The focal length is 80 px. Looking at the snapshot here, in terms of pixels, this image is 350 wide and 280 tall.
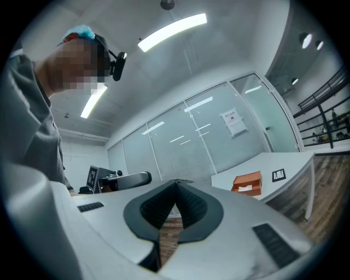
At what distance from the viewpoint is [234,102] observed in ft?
4.47

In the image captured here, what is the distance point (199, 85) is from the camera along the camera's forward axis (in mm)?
1693

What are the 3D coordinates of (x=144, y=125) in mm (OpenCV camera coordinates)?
(-792, -329, 2093)

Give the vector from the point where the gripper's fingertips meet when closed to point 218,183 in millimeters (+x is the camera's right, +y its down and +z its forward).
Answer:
(564, 520, 795)

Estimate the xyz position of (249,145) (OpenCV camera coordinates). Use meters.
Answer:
(1.336, 0.129, 1.169)

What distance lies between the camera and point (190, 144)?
5.176ft

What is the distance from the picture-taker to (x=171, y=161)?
167.2cm

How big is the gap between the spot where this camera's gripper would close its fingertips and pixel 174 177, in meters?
1.66

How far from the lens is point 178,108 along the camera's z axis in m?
1.81

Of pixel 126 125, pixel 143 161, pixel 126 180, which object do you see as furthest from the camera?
pixel 126 125

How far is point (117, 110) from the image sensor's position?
2.57 metres

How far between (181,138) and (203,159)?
589 millimetres

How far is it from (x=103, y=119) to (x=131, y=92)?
5.597 feet

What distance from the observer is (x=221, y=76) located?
59.96 inches

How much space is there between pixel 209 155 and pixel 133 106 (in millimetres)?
2570

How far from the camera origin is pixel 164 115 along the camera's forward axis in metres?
1.91

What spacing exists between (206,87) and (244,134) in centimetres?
127.9

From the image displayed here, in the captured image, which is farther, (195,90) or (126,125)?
(126,125)

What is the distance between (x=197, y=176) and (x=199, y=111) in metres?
1.27

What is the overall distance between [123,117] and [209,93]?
8.821ft

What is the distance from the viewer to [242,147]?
121.4 centimetres

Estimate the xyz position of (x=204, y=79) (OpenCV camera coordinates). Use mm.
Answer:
(708, -1398, 1670)

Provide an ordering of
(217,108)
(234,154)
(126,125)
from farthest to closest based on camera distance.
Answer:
(126,125) > (217,108) > (234,154)

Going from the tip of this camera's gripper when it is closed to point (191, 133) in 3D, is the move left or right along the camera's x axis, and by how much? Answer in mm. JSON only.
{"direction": "right", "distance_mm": 333}

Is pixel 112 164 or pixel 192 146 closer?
pixel 192 146

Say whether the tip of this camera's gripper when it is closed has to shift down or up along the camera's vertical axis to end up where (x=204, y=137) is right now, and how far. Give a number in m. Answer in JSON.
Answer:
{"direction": "up", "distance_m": 0.071}
